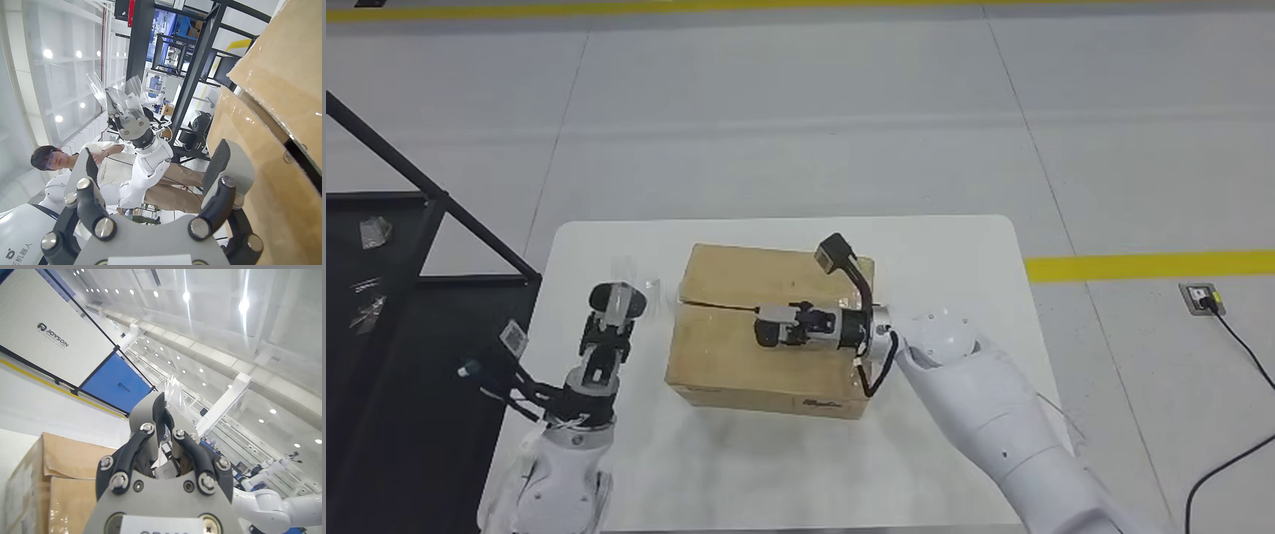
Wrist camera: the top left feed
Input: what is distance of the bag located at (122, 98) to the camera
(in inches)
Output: 9.5
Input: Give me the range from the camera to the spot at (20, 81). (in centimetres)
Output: 292.9
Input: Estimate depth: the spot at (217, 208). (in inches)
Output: 2.6
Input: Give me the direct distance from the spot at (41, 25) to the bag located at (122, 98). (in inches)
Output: 198.4
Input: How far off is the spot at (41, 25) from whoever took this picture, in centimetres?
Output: 304.6
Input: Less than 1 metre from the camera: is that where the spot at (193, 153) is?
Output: No
